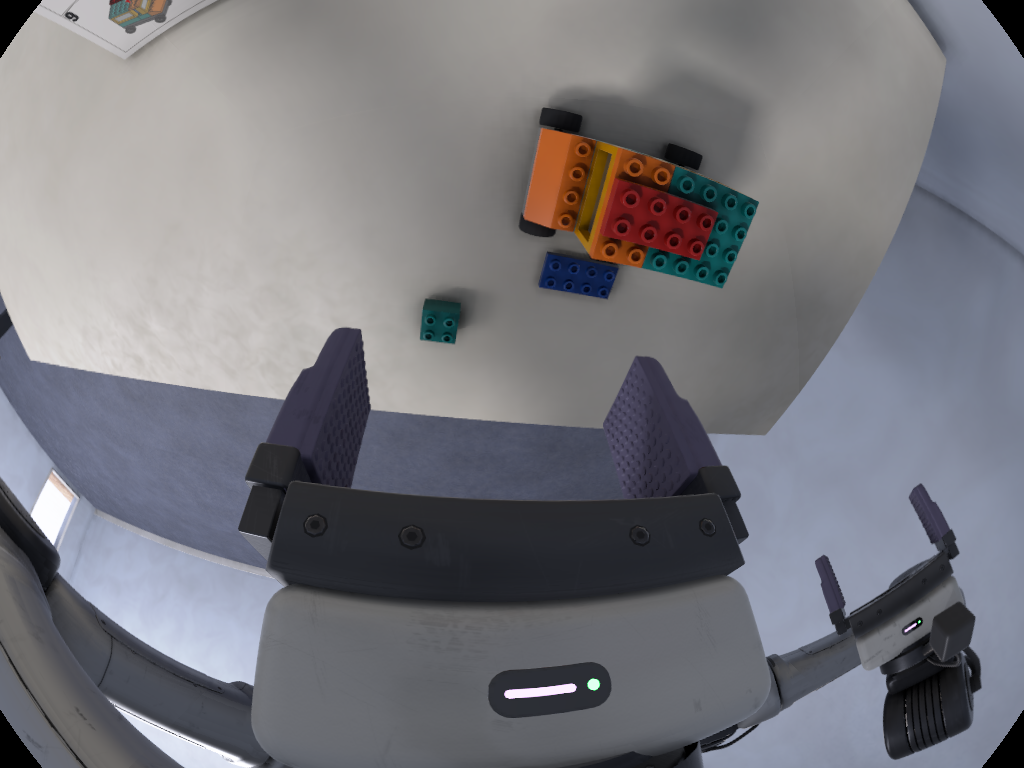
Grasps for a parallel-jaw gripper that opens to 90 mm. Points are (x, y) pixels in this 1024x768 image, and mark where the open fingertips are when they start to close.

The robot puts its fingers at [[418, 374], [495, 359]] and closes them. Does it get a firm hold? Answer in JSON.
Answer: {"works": false, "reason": "misses"}

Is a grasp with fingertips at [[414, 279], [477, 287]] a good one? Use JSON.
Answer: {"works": false, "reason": "misses"}

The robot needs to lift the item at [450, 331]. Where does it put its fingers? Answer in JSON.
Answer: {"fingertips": [[410, 314], [470, 322]]}

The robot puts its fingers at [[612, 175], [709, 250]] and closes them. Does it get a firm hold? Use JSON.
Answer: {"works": false, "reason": "too_narrow"}

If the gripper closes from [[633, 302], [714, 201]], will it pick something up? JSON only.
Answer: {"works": false, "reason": "finger_hits_object"}

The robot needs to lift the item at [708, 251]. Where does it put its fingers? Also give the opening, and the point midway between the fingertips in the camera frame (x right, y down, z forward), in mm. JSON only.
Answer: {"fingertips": [[624, 270], [664, 142]], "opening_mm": 86, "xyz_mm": [79, -104, 189]}

